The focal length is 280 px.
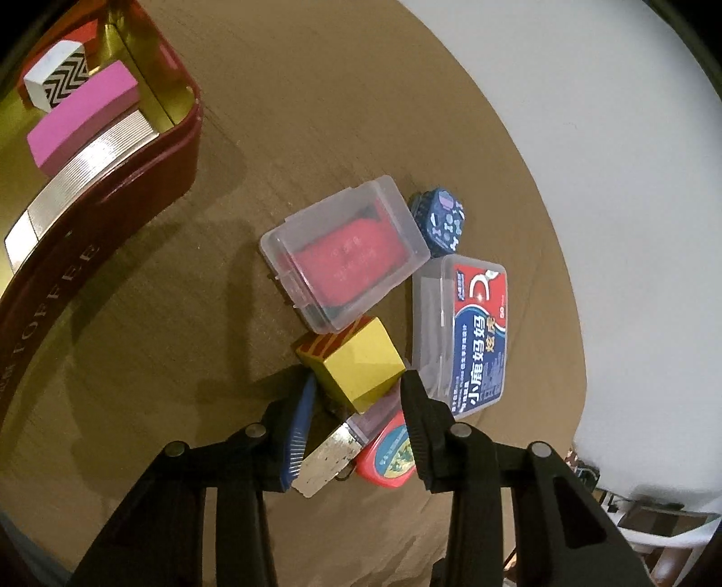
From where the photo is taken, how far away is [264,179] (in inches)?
4.45

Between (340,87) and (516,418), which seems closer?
(340,87)

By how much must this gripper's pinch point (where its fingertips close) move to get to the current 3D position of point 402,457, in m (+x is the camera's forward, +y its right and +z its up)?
(0.005, 0.025, -0.050)

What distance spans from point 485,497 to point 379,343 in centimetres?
7.6

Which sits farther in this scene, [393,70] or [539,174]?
[539,174]

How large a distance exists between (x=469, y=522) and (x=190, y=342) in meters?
0.117

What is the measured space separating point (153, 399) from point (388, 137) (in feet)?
0.618

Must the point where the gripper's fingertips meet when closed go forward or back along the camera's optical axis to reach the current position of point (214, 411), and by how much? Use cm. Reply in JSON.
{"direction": "back", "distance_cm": 2.4}

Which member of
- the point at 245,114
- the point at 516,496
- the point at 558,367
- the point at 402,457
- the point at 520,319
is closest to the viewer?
the point at 516,496

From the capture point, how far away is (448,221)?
14.7 centimetres

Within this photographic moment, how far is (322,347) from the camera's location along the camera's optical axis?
114mm

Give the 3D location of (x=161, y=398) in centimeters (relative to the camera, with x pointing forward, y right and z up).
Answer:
(9.4, -8.6, -4.2)

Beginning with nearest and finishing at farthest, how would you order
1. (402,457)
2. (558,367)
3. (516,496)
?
(516,496) → (402,457) → (558,367)

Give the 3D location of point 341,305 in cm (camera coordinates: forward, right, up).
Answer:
(11.8, -0.7, 0.0)

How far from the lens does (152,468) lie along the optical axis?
0.166 ft

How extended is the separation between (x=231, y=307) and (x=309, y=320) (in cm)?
3.5

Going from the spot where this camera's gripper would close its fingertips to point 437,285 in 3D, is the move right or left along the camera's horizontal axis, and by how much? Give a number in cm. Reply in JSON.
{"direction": "right", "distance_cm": 4.4}

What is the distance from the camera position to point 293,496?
0.414ft

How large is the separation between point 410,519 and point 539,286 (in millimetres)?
257

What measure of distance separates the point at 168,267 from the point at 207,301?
0.024 m

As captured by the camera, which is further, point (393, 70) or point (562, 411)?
point (562, 411)

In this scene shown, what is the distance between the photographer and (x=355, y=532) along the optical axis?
0.147m

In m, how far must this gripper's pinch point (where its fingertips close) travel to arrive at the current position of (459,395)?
0.064

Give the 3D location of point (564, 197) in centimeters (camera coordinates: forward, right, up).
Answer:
(26.5, 26.9, 13.9)

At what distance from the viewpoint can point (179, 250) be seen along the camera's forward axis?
0.098 meters

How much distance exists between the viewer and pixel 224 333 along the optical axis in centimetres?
10.9

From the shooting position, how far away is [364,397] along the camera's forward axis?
0.111 meters
